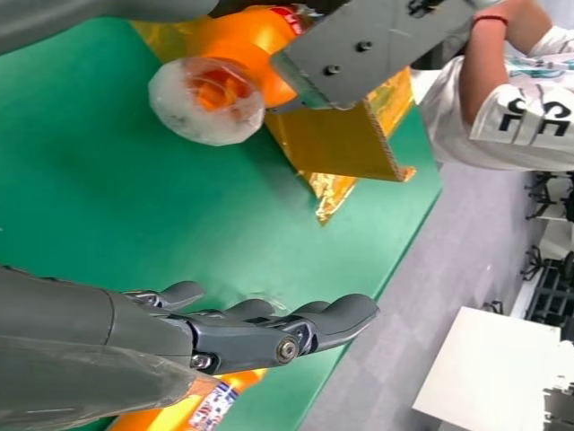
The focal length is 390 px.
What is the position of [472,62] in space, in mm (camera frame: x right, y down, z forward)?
(386, -321, 841)

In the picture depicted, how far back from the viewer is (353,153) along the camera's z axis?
1.352 ft

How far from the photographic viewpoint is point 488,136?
2.701 feet

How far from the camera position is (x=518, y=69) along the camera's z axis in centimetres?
89.0

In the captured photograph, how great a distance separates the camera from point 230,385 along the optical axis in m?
0.359

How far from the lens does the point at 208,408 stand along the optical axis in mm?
344

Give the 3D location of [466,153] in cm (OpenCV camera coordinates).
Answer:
(40.6, -13.9, 91.0)

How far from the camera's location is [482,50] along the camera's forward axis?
83.8 cm

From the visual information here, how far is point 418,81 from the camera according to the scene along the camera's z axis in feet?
2.335

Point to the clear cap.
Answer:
(203, 100)

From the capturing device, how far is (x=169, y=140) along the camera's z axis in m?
0.344
